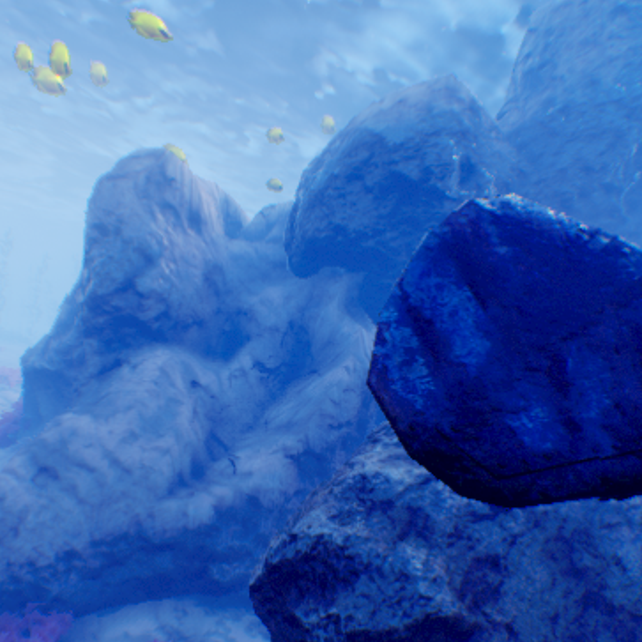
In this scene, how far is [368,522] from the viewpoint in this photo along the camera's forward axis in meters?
4.52

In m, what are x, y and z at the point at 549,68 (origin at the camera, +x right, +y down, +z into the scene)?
(4.61, -5.05, 12.65)

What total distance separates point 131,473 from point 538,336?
697cm

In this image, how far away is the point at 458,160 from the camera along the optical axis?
10925 millimetres

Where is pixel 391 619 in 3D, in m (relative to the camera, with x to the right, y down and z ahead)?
(0.50, 2.15, 3.85)

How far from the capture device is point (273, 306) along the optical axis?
1173 centimetres

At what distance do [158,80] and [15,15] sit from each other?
541cm

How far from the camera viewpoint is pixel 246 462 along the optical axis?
9064 mm

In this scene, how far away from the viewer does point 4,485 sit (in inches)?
310

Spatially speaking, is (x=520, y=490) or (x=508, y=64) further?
(x=508, y=64)

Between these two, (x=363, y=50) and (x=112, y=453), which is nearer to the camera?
(x=112, y=453)

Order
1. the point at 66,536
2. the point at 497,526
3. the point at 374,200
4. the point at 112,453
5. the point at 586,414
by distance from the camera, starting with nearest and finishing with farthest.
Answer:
the point at 586,414 → the point at 497,526 → the point at 66,536 → the point at 112,453 → the point at 374,200

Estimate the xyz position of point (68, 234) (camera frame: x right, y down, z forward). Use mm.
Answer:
(-33802, -11064, 75185)

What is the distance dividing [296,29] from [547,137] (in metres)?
10.2

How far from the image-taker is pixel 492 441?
2819mm

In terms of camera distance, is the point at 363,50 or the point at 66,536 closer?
the point at 66,536

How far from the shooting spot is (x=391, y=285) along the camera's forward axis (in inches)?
455

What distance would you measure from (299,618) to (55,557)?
5222mm

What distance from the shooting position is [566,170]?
1169cm

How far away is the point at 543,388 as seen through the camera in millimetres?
2981

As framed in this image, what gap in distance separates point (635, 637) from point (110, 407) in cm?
770

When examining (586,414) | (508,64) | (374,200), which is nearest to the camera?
(586,414)

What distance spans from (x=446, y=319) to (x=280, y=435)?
6.58 meters
